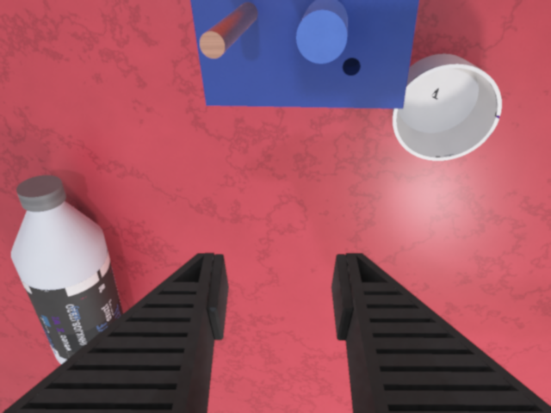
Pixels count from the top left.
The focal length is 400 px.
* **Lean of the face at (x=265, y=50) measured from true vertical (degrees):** 90°
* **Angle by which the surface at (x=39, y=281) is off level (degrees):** 4°
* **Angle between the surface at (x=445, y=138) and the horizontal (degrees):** 84°
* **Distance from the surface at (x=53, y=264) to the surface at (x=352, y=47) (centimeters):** 26cm
